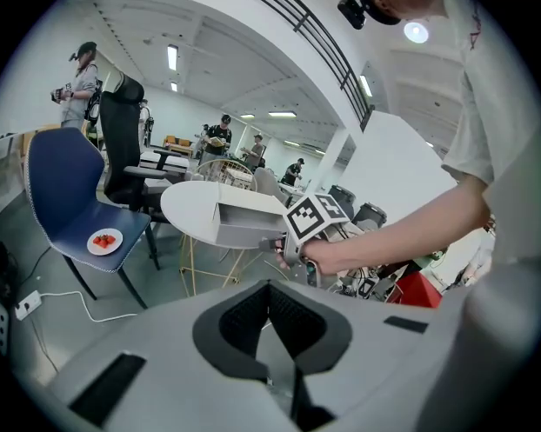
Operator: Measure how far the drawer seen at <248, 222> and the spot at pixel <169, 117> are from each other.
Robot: 6.46 m
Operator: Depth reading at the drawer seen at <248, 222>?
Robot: 0.43 m
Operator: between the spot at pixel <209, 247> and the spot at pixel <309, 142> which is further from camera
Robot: the spot at pixel <309, 142>
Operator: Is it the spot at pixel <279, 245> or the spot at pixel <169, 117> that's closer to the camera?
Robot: the spot at pixel <279, 245>
